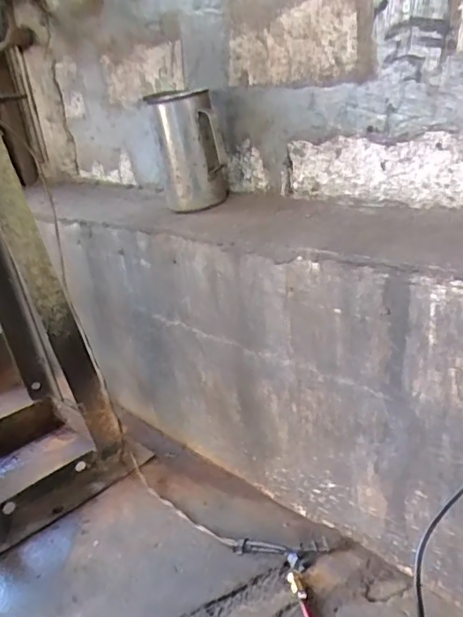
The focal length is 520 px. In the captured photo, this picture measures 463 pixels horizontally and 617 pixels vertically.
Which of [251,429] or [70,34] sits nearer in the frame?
[251,429]

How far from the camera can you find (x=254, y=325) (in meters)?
0.861

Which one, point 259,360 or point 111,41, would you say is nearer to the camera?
point 259,360

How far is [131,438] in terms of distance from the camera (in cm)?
125.9

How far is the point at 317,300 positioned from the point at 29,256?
0.577 m

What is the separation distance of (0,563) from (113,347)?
542 millimetres

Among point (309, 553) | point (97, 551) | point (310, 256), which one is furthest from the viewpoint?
point (97, 551)

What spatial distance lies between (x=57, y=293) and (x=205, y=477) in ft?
1.619

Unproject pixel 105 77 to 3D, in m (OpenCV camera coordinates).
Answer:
(-0.310, -0.569, 1.292)

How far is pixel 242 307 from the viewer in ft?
2.839

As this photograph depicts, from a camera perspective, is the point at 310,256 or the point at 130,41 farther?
the point at 130,41

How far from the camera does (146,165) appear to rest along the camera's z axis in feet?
4.184

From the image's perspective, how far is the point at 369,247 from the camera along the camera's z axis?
0.670 m

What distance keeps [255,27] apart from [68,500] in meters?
0.982

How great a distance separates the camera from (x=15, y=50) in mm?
1496

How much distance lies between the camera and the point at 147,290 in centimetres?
110.5

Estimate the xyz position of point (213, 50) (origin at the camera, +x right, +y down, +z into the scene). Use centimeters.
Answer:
(-3.3, -48.7, 99.4)

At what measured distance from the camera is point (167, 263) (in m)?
1.003

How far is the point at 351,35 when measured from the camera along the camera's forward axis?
0.799 meters

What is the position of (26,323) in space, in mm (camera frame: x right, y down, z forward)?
(-521, 37, 1315)

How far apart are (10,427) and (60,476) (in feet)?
1.238

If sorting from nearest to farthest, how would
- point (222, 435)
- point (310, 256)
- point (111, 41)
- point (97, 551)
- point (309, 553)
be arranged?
point (310, 256), point (309, 553), point (97, 551), point (222, 435), point (111, 41)

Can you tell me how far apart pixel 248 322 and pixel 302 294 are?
13.9 centimetres
